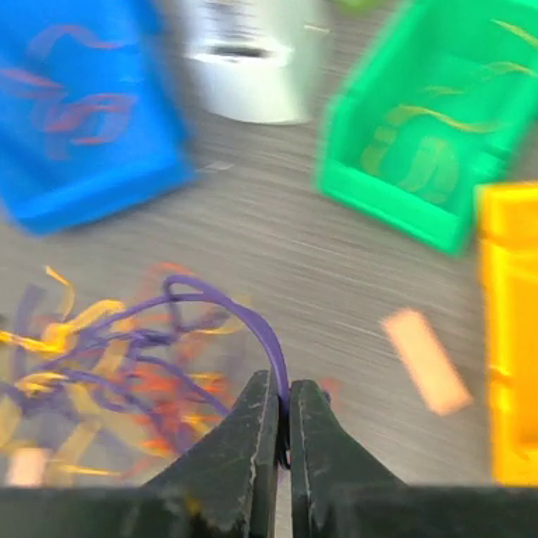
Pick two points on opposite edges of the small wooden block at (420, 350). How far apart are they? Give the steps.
Real size: about 8.0 cm
Edge pixels: (398, 312), (455, 411)
Size in pixels = sqrt((455 - 398)^2 + (411 - 312)^2) = 114 px
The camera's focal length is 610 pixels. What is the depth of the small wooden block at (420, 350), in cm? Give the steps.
Depth = focal length * real size / size in pixels = 610 * 8.0 / 114 = 42.8 cm
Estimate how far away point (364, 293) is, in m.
0.464
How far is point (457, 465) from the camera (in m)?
0.409
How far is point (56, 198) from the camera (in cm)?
49.4
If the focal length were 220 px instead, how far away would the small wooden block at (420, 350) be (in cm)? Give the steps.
Depth = focal length * real size / size in pixels = 220 * 8.0 / 114 = 15.4 cm
